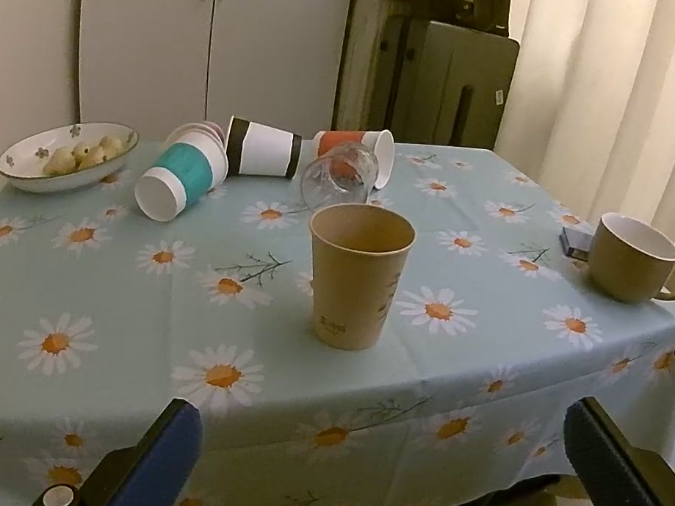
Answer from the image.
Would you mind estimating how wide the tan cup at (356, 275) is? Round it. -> 2 in
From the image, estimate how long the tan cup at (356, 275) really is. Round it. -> 4 in
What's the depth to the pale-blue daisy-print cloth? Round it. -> 11 in
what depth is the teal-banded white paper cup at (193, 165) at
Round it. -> 17 in
